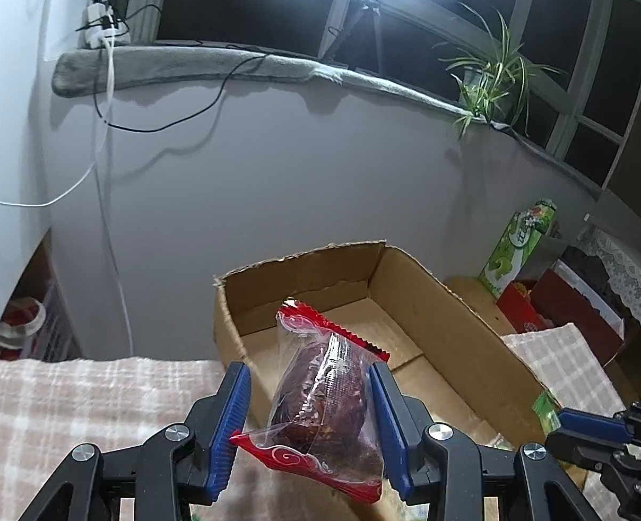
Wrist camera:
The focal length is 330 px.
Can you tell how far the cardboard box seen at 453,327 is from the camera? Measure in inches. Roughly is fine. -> 10 in
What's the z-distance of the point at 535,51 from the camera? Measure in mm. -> 1228 mm
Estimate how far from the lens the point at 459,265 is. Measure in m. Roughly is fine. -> 0.88 m
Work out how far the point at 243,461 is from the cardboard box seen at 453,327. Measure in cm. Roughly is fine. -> 19 cm
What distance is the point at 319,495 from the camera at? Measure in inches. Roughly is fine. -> 5 in
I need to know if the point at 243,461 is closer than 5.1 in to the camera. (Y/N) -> N
